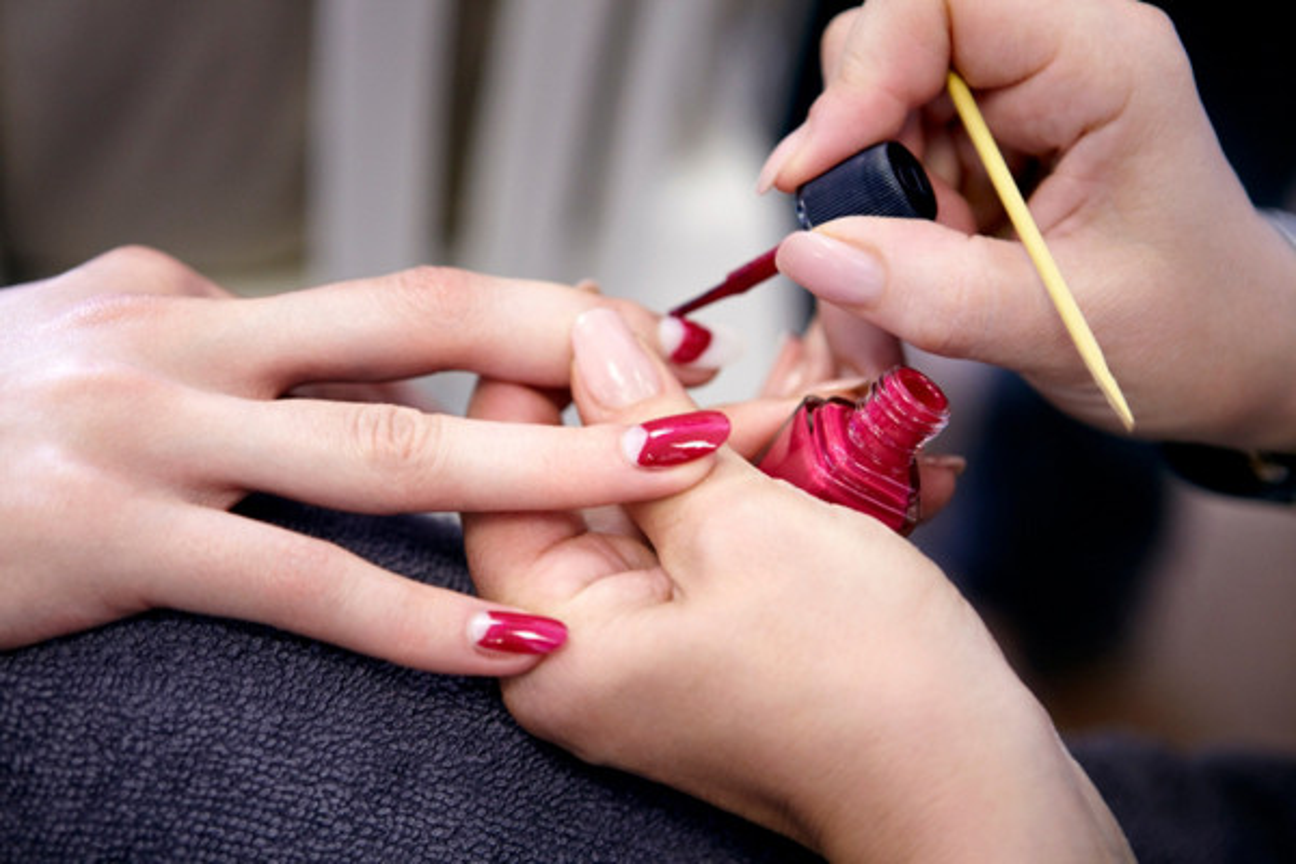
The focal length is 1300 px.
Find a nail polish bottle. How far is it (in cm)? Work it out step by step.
Position in the image: (862, 446)
Endpoints: (772, 476), (949, 411)
Size in pixels = sqrt((949 - 772)^2 + (476 - 411)^2) = 189 px
True size ≈ 2.8 cm
Distance from the camera = focal length * true size / size in pixels = 1300 * 2.8 / 189 = 19.3 cm
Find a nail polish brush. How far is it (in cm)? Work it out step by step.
Position in the image: (839, 199)
Endpoints: (670, 312), (916, 160)
Size in pixels = sqrt((916 - 670)^2 + (312 - 160)^2) = 289 px
True size ≈ 4.6 cm
Distance from the camera = focal length * true size / size in pixels = 1300 * 4.6 / 289 = 20.7 cm
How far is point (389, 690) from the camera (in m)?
0.20
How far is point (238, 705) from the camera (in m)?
0.20
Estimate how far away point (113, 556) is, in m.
0.20
